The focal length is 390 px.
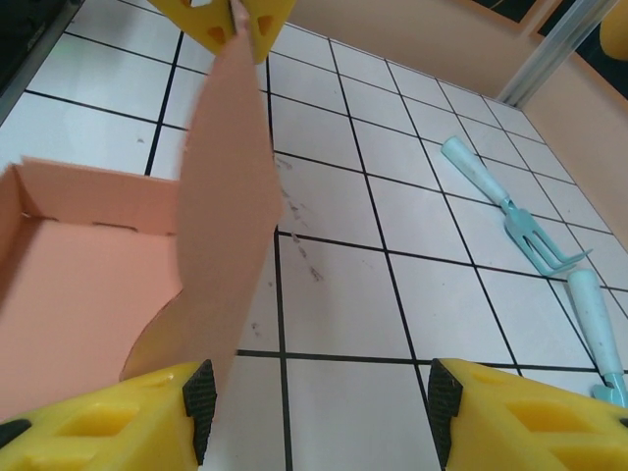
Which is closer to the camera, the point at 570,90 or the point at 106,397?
the point at 106,397

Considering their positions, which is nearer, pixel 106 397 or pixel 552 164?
pixel 106 397

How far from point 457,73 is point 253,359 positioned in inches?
27.42

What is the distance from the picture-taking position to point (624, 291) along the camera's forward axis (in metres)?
0.454

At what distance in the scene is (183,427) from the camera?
0.075 m

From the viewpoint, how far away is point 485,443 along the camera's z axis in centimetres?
6.6

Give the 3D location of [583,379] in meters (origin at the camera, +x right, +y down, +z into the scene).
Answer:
(0.234, 0.121, 0.333)

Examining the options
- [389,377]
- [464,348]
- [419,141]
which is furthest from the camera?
[419,141]

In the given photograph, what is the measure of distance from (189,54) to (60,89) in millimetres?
147

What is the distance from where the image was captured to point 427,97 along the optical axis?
588 mm

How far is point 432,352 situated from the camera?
0.947 ft

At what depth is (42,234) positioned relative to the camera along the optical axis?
23.0cm

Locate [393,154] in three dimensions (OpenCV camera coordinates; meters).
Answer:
(0.092, -0.098, 0.446)

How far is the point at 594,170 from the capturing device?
615mm

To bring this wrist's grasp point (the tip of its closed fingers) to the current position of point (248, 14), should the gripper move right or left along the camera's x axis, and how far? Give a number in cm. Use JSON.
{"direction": "left", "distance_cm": 2.2}

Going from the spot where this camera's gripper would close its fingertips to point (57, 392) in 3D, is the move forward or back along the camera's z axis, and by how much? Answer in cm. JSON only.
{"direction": "forward", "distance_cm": 9.2}

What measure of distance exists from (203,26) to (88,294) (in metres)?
0.167

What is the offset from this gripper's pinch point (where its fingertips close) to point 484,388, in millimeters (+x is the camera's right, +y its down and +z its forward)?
(30, -6, -20)

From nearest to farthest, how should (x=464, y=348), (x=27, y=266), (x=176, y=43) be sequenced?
(x=27, y=266)
(x=464, y=348)
(x=176, y=43)

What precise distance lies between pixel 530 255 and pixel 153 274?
0.377 meters

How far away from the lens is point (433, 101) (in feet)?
1.929

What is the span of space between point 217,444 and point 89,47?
0.361 meters

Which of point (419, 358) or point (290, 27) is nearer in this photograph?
point (419, 358)

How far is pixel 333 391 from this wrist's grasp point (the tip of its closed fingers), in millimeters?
160

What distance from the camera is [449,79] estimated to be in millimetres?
731

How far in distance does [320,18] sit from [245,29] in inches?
22.83

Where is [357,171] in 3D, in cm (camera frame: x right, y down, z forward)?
(4.5, -7.0, 39.8)
